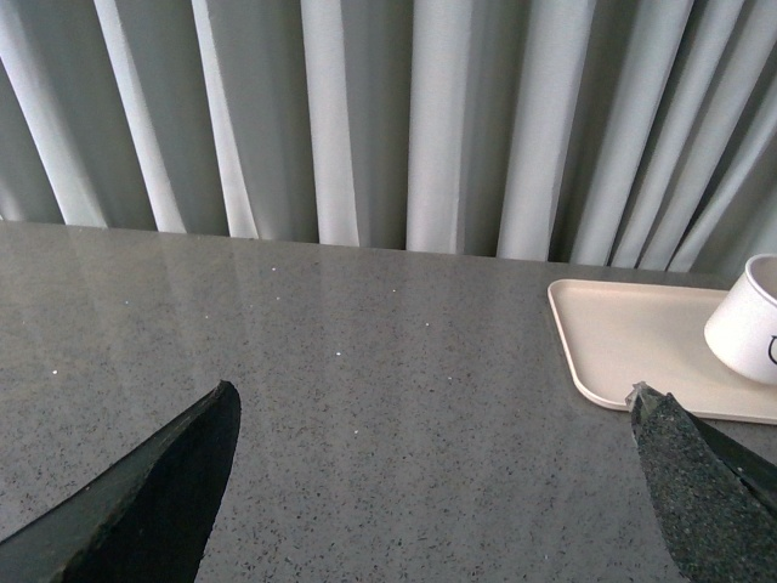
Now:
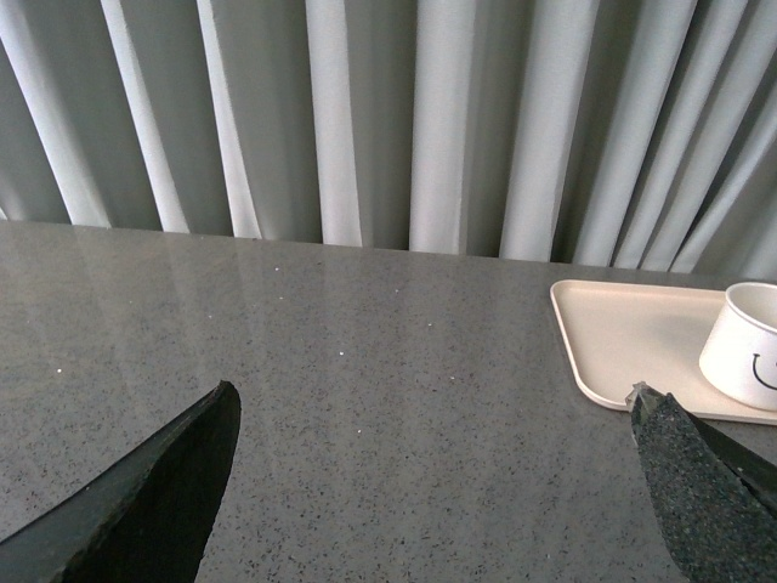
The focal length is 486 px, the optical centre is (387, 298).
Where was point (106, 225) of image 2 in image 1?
[102, 225]
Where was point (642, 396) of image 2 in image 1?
on the gripper
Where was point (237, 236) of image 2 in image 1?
[233, 236]
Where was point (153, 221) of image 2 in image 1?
[149, 222]
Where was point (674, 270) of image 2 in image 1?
[672, 269]
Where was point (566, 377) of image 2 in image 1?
[563, 376]
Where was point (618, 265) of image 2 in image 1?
[616, 264]
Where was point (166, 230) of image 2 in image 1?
[162, 230]
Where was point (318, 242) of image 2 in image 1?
[315, 242]
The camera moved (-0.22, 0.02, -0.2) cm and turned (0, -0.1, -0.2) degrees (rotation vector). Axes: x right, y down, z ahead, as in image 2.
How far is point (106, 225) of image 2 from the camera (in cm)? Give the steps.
Match in image 1: (102, 225)
Lens distortion: small
With the camera's turn undone = (102, 225) rotated by (0, 0.1, 0.2) degrees = (103, 224)
Shift in x = 103 - 106 = -3 px, too small to triangulate
Estimated depth: about 76.0 cm
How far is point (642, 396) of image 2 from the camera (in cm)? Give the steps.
Match in image 1: it moves with the camera, so can't triangulate
Estimated depth: about 9.6 cm
